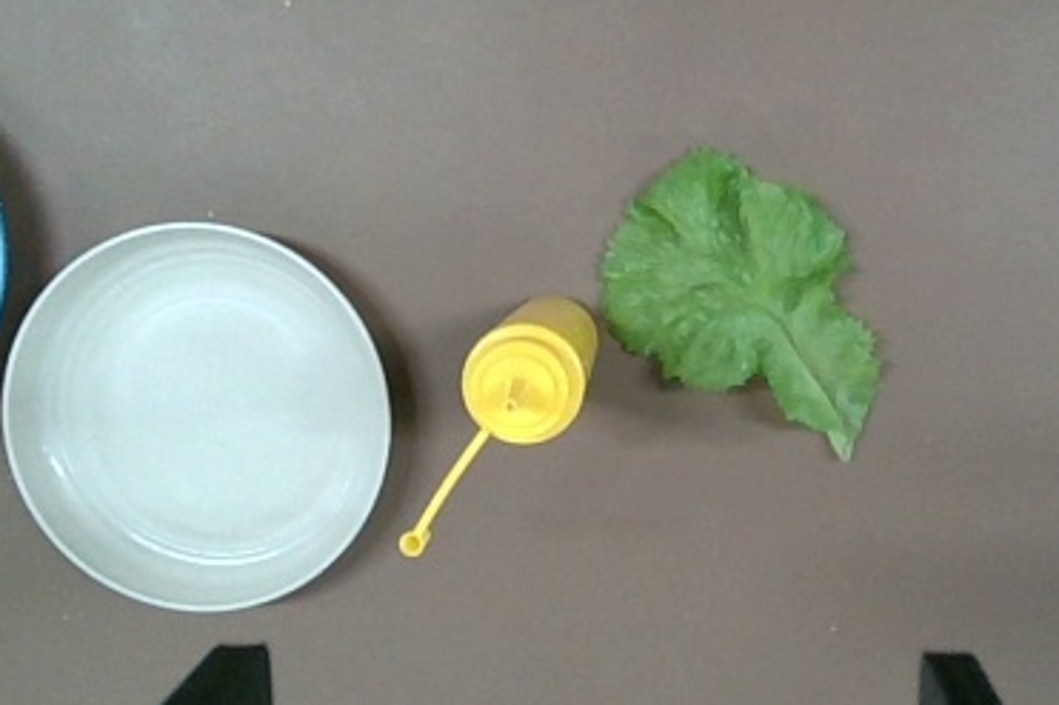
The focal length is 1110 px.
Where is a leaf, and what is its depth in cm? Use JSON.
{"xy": [723, 264], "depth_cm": 55.4}
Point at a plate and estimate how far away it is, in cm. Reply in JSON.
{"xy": [198, 412], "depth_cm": 57.1}
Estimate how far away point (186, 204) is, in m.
0.569
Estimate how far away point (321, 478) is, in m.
0.569
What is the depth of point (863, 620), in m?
0.580
